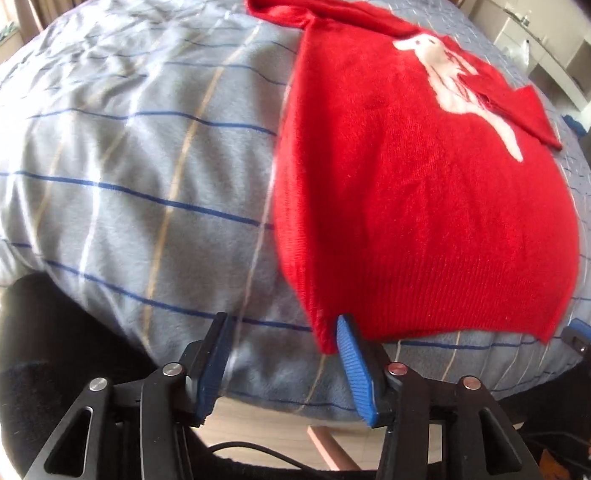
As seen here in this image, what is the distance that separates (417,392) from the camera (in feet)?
0.199

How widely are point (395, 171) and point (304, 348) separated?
0.108 metres

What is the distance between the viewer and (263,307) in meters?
0.123

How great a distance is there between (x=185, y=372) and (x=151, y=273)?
6.1 centimetres

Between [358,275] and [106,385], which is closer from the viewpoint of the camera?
[106,385]

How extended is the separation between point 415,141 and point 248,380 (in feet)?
0.560

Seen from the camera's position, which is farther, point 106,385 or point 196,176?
point 196,176

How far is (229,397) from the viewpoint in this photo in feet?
0.425

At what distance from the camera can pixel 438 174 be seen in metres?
0.138

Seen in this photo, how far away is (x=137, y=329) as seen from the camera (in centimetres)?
11.2

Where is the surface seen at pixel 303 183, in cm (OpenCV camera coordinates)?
(0.4, -2.7, 12.1)

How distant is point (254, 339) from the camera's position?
121 millimetres

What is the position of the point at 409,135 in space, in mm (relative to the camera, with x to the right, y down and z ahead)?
(73, -67, 145)

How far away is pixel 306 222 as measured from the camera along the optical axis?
11.6cm

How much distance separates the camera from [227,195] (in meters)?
0.125

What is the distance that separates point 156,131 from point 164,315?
10.1 centimetres

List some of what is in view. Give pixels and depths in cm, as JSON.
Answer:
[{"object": "grey-blue striped bedspread", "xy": [116, 161], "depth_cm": 11.5}, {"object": "wooden floor", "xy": [265, 427], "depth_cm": 54.0}, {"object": "small red knitted sweater", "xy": [412, 191], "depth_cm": 13.2}]
